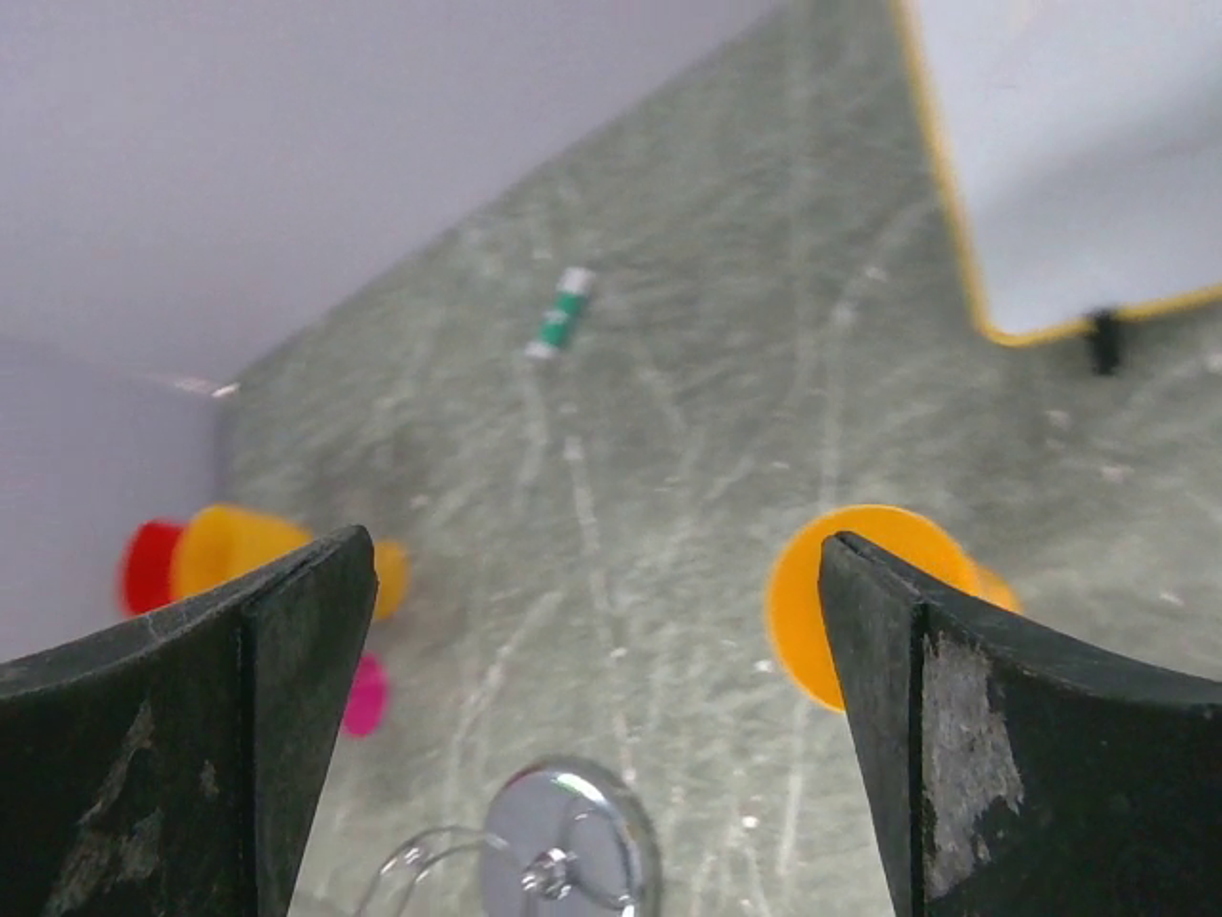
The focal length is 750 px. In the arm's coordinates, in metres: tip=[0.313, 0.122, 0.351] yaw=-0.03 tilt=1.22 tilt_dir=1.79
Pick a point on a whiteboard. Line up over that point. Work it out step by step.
Whiteboard: pixel (1072, 113)
Going straight down, the gripper lands at: (958, 613)
Error right in the picture ≈ 0.093 m
Error up in the picture ≈ 0.233 m
Picture right, in the arm's axes = (cos(yaw), sin(yaw)) = (cos(-0.03), sin(-0.03)) = (1.000, -0.030)
Picture up, in the arm's axes = (-sin(yaw), cos(yaw)) = (0.030, 1.000)
Move = error right * picture right + error up * picture up = 0.093 * (1.000, -0.030) + 0.233 * (0.030, 1.000) = (0.100, 0.230) m
Target = tip + move = (0.313, 0.122) + (0.100, 0.230) = (0.413, 0.352) m
Distance to move = sqrt(0.100^2 + 0.230^2) = 0.251 m
Lined up before the move (within 0.02 m)? 0.251 >= 0.02, so no
